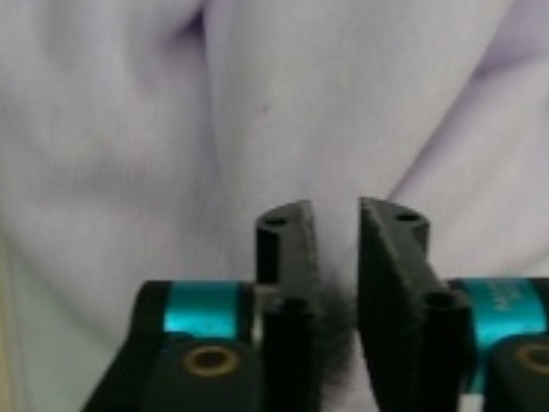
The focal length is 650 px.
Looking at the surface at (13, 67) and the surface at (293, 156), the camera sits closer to the surface at (293, 156).
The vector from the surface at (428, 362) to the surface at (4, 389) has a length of 11.6 cm.
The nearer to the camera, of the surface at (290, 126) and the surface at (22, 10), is the surface at (290, 126).
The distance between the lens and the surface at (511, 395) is 6.3 cm.
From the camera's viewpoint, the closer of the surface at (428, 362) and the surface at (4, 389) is the surface at (428, 362).
